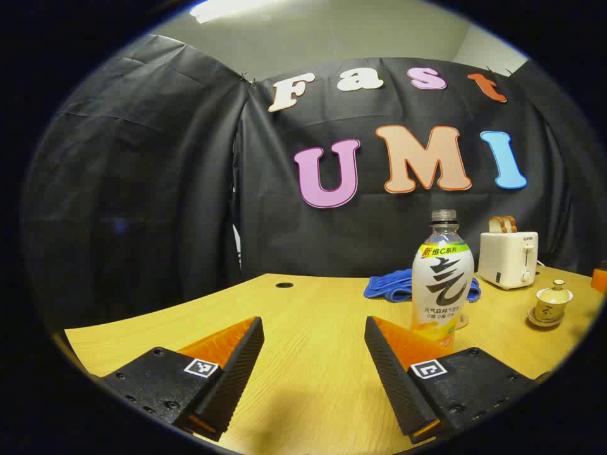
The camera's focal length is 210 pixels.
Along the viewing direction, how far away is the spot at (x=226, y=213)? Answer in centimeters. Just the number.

95.5

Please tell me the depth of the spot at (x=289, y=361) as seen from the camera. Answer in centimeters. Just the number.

22.3

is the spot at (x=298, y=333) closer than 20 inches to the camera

yes

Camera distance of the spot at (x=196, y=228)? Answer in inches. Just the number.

32.1

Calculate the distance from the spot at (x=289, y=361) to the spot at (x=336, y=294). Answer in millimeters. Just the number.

330

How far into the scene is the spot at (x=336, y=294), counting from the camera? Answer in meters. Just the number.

0.533

